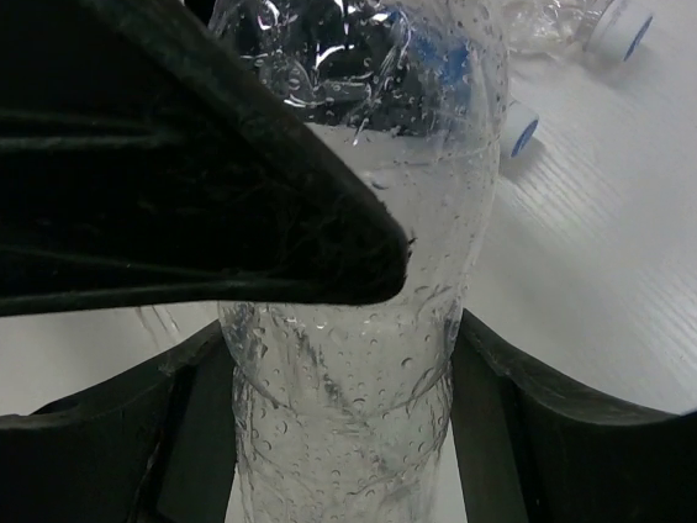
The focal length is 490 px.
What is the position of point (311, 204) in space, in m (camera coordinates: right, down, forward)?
(-0.005, -0.007, 0.064)

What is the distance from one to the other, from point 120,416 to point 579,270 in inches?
10.43

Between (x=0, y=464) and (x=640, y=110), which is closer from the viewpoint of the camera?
(x=0, y=464)

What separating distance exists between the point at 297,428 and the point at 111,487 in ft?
0.18

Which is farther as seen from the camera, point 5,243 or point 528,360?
point 528,360

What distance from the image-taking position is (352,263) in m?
0.07

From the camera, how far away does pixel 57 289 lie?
69 mm

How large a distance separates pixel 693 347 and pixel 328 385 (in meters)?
0.24

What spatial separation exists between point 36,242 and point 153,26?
3.4 cm

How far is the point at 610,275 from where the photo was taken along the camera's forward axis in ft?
0.89

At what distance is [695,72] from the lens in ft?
0.85

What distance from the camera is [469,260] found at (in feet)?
0.97

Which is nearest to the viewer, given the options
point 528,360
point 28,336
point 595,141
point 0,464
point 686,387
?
point 0,464

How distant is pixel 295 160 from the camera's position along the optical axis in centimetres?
6.1

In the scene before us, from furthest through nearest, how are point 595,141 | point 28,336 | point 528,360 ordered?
point 28,336 → point 595,141 → point 528,360

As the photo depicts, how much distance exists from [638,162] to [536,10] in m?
0.11

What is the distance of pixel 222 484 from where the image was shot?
0.369 feet

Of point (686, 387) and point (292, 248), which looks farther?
point (686, 387)

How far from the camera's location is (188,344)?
11.1 cm

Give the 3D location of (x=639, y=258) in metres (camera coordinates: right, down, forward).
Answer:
(0.162, -0.002, 0.264)

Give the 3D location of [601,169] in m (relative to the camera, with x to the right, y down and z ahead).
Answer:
(0.147, -0.053, 0.275)

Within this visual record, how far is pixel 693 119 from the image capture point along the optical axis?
25.7 centimetres

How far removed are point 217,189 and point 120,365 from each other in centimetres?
42.3
